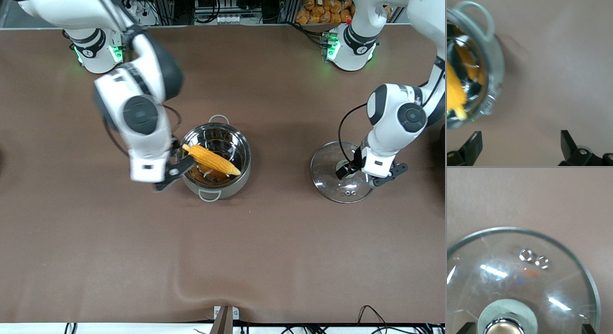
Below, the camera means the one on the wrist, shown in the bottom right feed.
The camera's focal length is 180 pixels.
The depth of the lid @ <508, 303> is 0.211 meters.
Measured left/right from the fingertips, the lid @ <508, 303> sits 0.027 meters to the left.
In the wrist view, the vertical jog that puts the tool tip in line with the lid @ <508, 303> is 0.014 meters up.
